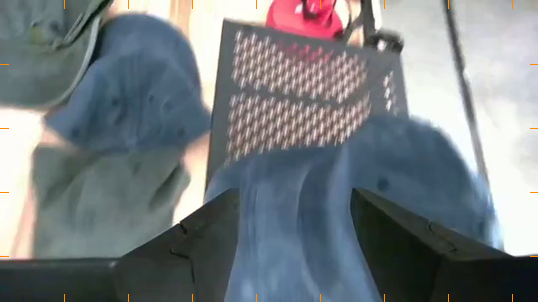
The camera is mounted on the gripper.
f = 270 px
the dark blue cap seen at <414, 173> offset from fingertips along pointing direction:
10.0 cm.
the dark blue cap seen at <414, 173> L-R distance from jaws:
10.0 cm right.
